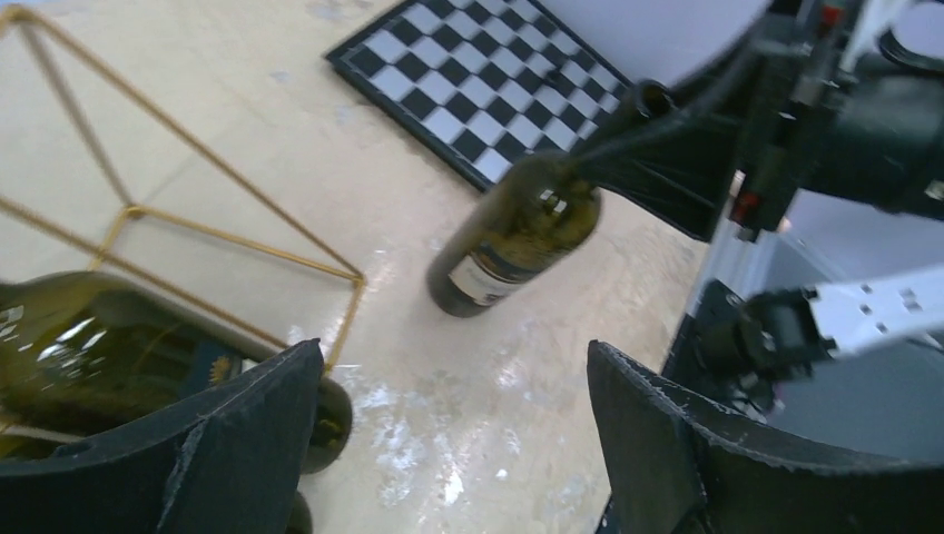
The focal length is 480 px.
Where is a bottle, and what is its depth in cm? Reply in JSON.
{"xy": [532, 219], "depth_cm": 30.9}
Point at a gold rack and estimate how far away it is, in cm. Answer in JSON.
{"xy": [99, 249], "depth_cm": 37.4}
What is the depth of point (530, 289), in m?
0.52
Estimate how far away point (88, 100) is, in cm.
41.3
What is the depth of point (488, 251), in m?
0.35
